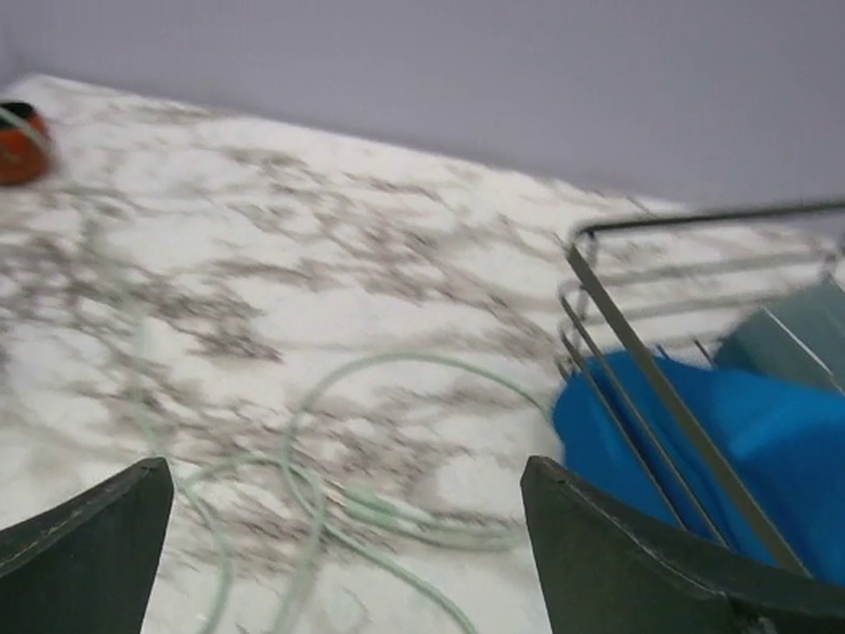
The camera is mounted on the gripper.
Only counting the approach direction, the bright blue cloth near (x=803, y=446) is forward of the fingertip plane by 6.0 cm.
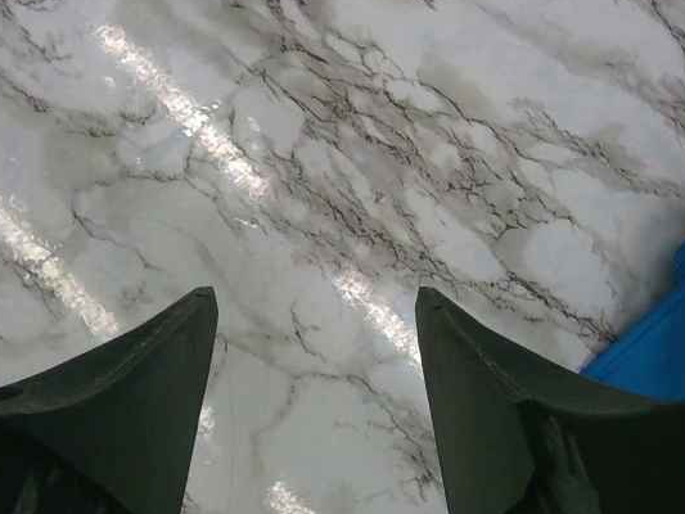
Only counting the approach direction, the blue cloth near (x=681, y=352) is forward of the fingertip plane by 3.9 cm.
